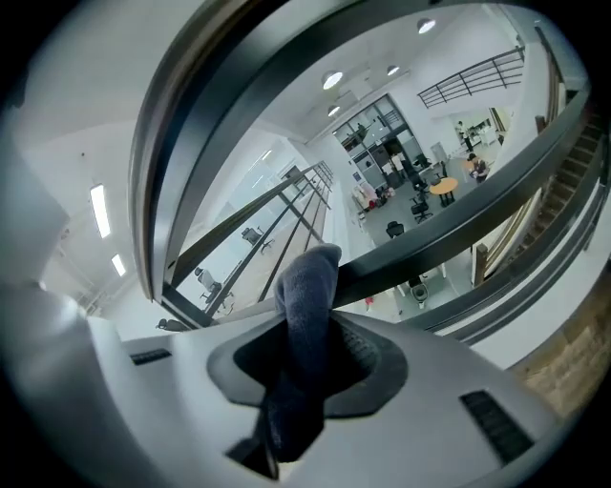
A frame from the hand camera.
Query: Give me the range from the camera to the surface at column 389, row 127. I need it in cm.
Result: Approx. 570.7 cm.
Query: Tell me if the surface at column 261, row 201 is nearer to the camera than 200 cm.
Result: Yes.
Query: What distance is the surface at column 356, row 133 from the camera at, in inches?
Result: Approx. 248.2 in.
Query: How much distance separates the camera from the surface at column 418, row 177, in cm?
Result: Approx. 509.6 cm.
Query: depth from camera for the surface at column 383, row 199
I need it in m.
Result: Approx. 7.233 m.
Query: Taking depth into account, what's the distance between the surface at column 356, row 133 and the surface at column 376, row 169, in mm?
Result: Approx. 2163 mm.
